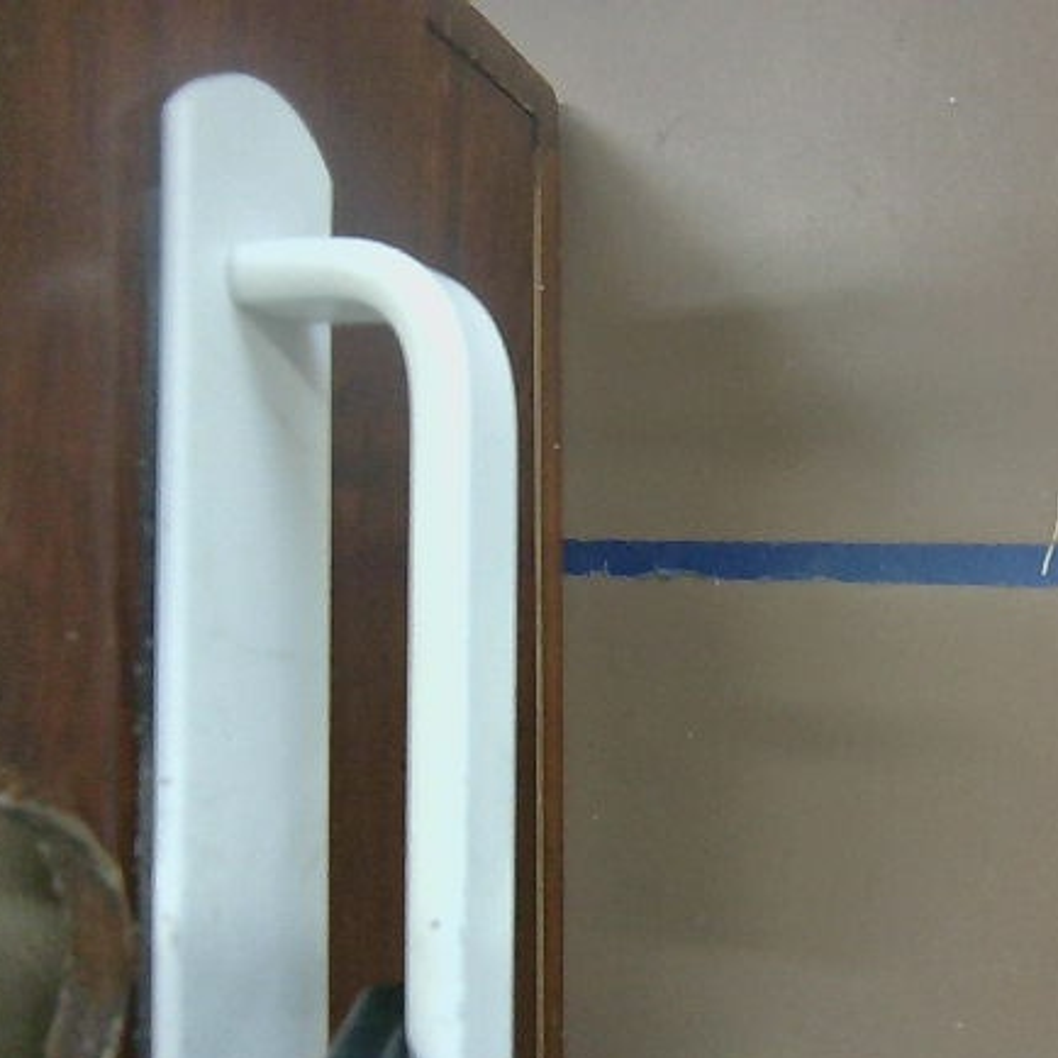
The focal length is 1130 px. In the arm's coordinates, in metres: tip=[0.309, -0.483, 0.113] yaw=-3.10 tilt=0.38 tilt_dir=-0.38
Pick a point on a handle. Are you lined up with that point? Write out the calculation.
Handle: at (254, 274)
Spot straight below the gripper: (910, 858)
Gap right in the picture ≈ -0.055 m
Gap up in the picture ≈ 0.099 m
Picture right, in the arm's axes = (cos(yaw), sin(yaw)) = (cos(-3.10), sin(-3.10)) = (-0.999, -0.042)
Picture up, in the arm's axes = (-sin(yaw), cos(yaw)) = (0.042, -0.999)
Move = gap right × picture right + gap up × picture up = -0.055 × (-0.999, -0.042) + 0.099 × (0.042, -0.999) = (0.059, -0.097) m
Goal = tip + move = (0.309, -0.483) + (0.059, -0.097) = (0.368, -0.580) m
Length of the move = √(0.059² + (-0.097)²) = 0.114 m
Lined up (within 0.02 m)? 0.114 ≥ 0.02, so no
